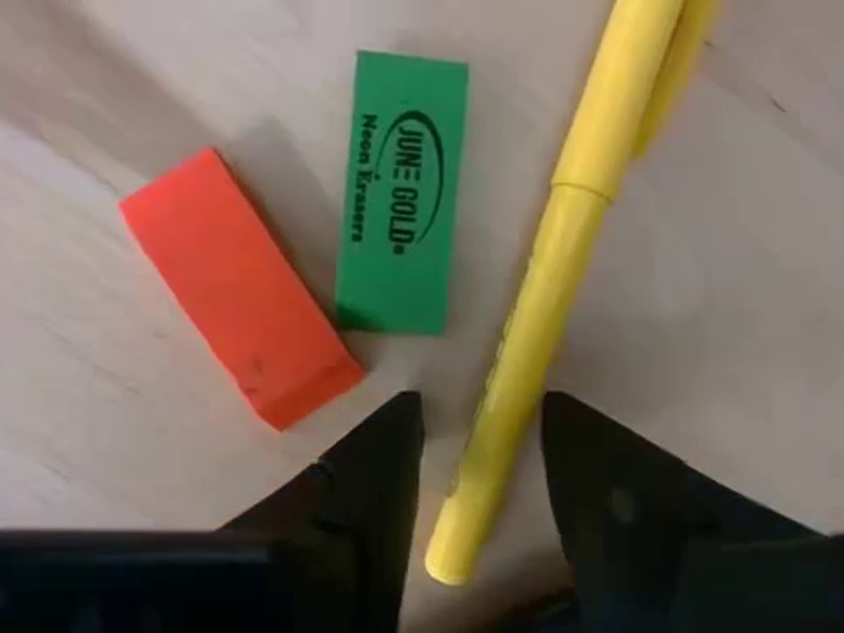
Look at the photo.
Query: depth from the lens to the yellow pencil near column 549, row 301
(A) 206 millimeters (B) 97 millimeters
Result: (B) 97 millimeters
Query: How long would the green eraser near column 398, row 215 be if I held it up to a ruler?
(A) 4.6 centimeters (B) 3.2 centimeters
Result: (A) 4.6 centimeters
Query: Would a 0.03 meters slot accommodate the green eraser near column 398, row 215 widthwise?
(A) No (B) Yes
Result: (B) Yes
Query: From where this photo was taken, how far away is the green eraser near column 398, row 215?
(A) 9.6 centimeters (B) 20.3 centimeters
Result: (A) 9.6 centimeters
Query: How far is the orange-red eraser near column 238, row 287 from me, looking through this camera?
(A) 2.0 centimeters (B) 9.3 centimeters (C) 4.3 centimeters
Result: (B) 9.3 centimeters
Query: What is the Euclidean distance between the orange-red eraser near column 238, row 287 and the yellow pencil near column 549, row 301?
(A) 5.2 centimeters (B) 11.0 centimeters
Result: (A) 5.2 centimeters
